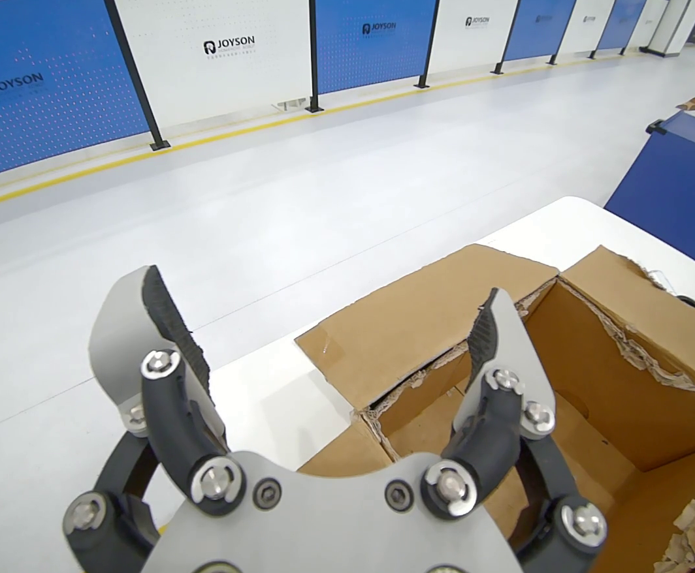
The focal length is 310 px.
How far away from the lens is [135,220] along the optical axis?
1686 millimetres

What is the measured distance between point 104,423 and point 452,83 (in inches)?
171.37

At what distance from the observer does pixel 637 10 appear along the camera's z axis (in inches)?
185.36

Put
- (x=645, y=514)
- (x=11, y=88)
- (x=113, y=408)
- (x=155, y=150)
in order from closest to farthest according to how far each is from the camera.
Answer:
(x=645, y=514)
(x=113, y=408)
(x=11, y=88)
(x=155, y=150)

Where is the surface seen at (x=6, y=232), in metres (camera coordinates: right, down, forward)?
(-1.973, -0.312, 1.582)

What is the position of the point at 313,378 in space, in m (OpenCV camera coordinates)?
(-0.048, 0.129, 0.443)

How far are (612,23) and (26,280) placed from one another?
7.821m

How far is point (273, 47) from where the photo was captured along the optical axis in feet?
7.587

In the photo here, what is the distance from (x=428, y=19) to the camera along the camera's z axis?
2.989m

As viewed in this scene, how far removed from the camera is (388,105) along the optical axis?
118.75 inches

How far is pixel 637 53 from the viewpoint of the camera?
5473mm

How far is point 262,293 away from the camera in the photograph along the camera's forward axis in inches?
55.09

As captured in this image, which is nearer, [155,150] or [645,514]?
[645,514]

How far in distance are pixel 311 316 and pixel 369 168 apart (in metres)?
1.313

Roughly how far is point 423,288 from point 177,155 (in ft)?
8.114

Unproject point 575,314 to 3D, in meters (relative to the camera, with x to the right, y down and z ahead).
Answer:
(0.280, 0.034, 0.389)

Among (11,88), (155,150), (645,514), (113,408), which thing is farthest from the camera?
(155,150)

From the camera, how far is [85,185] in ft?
6.250

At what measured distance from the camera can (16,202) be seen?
1769 millimetres

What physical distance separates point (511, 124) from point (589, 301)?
10.269 feet

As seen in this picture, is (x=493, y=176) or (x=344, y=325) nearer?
(x=344, y=325)

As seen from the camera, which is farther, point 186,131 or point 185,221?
point 186,131

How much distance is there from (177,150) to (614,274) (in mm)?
2679
